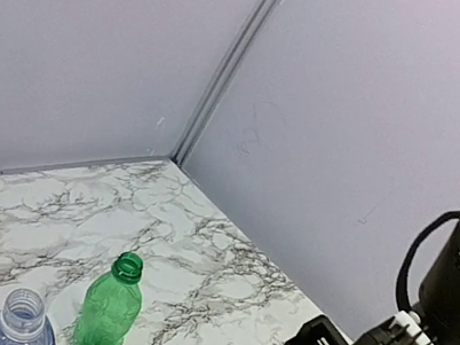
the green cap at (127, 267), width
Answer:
0.029 m
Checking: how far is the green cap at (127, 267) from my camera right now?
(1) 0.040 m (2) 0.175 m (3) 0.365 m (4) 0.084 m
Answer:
3
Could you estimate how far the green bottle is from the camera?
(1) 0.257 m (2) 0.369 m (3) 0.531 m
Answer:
2
